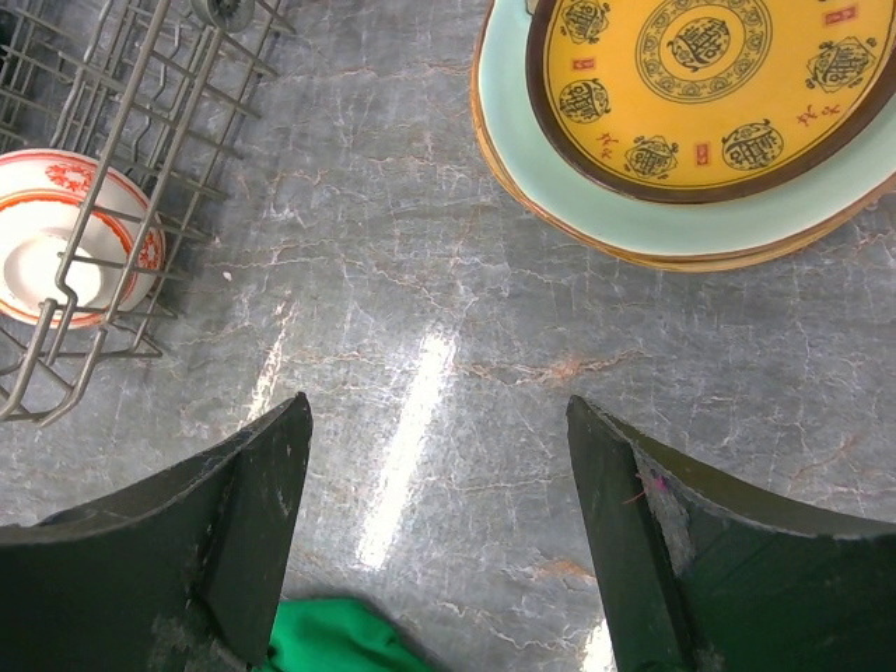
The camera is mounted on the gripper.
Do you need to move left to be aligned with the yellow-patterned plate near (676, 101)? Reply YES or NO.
NO

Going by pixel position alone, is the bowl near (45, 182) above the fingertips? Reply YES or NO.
YES

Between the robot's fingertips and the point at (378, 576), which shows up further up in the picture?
the robot's fingertips

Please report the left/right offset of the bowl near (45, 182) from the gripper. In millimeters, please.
230 mm to the left

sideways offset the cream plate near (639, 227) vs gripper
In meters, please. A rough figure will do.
0.09 m to the right

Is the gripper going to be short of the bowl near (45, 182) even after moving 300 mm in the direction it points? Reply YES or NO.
NO

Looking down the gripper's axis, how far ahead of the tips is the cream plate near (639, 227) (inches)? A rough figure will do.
about 4 in

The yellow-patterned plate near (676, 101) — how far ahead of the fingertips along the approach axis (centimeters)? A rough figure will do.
about 16 cm

